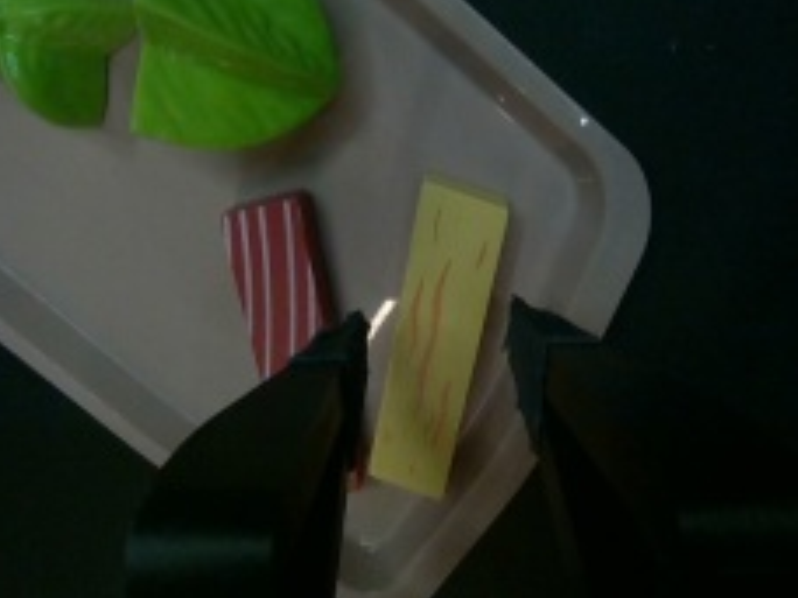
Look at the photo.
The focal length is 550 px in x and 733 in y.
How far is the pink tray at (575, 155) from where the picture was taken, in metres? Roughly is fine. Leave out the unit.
0.15
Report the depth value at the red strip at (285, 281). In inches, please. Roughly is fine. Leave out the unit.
7
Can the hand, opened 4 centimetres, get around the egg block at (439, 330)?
Yes.
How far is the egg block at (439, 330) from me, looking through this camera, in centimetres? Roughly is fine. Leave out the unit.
16
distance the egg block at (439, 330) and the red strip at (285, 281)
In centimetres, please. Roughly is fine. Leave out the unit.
5
